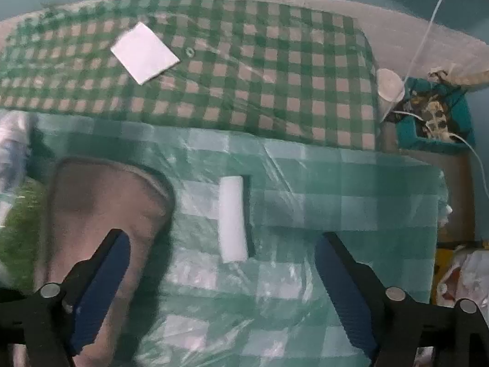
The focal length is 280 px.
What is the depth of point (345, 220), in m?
0.23
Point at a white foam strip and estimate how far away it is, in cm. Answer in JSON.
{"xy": [232, 223], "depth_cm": 22.2}
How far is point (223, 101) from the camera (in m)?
0.64
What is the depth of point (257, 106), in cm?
62.9
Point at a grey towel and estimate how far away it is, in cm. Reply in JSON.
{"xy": [104, 212], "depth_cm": 20.7}
